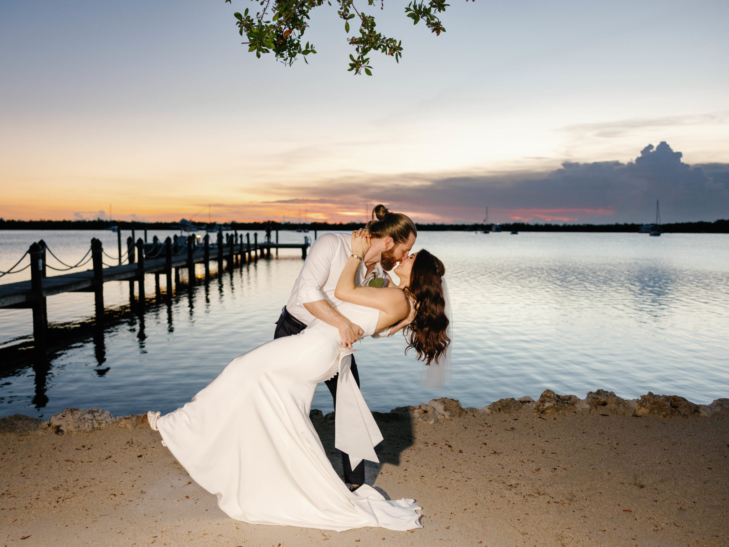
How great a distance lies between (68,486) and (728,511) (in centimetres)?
514

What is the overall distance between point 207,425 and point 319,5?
4361 mm

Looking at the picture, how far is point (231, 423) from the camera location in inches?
145

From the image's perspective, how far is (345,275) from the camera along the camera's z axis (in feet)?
12.4

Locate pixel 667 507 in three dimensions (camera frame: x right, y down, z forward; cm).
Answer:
(228, 176, 409)

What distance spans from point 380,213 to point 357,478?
6.66 feet

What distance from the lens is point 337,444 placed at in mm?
4048

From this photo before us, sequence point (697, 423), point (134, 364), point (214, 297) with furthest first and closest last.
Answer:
point (214, 297) > point (134, 364) > point (697, 423)

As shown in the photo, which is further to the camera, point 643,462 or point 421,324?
point 643,462

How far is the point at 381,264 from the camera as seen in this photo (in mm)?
4116

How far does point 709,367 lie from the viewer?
12343mm

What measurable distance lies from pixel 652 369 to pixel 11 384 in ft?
44.2

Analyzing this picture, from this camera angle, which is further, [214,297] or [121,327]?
[214,297]

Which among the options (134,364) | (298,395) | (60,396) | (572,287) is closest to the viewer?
(298,395)

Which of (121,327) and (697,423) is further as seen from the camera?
(121,327)

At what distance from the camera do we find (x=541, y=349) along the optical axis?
1370 centimetres

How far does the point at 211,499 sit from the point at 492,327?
13390 millimetres

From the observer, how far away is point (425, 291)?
160 inches

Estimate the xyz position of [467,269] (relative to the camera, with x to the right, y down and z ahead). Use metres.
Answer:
(7.31, -0.27, 38.10)

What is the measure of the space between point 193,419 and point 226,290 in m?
22.7

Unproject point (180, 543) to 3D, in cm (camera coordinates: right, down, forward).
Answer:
(-118, 173, 341)

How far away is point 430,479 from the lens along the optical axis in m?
4.60

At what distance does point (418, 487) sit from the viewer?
4.42 metres
